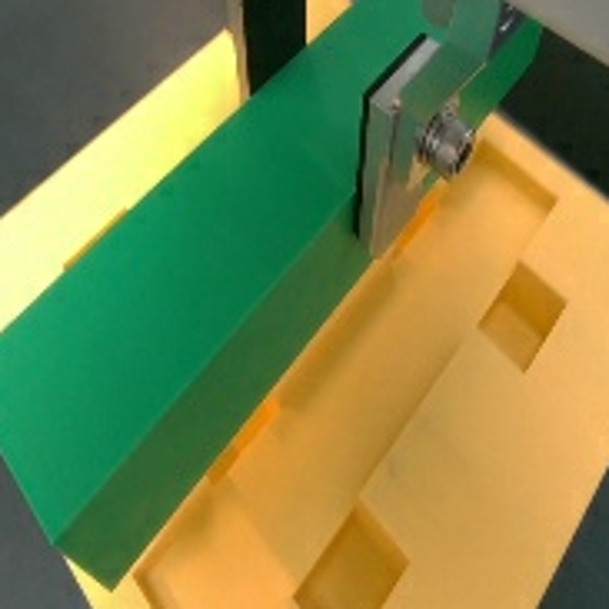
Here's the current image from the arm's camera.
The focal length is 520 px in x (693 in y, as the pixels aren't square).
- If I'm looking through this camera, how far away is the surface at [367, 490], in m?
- The camera is 0.181 m from the surface at [367, 490].
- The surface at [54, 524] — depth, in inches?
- The surface at [54, 524] sits about 3.7 in away.
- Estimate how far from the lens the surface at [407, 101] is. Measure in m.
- 0.105 m, roughly.
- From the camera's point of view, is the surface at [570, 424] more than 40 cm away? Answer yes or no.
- no
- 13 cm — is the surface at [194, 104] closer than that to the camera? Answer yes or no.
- no
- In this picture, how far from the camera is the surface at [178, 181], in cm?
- That's 12.5 cm.
